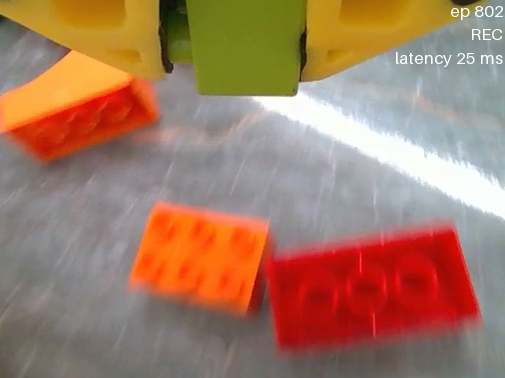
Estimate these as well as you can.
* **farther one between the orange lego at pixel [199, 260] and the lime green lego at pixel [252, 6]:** the orange lego
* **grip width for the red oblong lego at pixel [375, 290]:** 3 centimetres
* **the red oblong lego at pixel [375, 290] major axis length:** 6 centimetres
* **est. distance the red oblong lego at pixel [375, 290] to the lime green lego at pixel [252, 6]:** 11 centimetres
